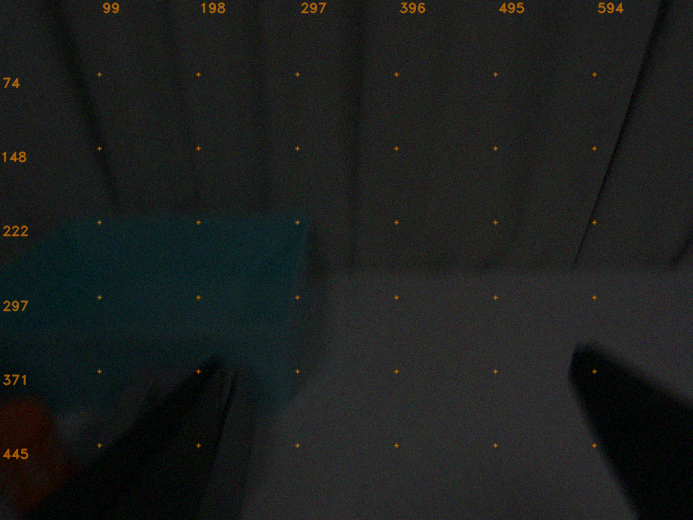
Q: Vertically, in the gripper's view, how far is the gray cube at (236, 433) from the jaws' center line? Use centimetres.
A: Down 19.9 centimeters.
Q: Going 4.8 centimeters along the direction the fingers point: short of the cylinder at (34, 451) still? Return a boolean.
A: True
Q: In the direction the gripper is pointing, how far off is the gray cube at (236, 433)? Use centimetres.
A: 13.8 centimeters.
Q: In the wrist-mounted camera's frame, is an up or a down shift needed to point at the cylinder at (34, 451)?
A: Down.
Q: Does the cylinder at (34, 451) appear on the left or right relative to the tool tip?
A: Left.
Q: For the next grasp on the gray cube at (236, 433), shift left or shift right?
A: Left.
